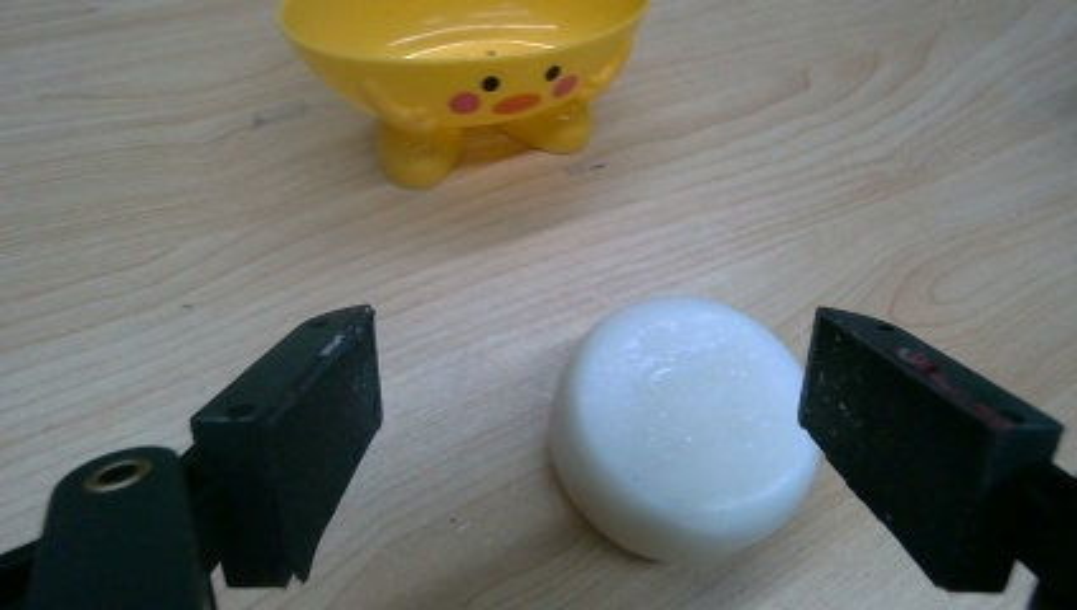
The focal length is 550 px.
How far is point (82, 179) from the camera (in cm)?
19.4
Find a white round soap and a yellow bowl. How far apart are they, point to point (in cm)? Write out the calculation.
White round soap: at (687, 453), depth ≈ 12.6 cm
Yellow bowl: at (450, 67), depth ≈ 16.3 cm
Gap across the image ≈ 12.0 cm
Depth gap = 16.3 − 12.6 = 3.7 cm
Straight-line distance = √(gap across the image² + depth gap²) = √(12.0² + 3.7²) = 12.6 cm
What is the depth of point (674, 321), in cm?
14.4
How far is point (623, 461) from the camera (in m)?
0.125
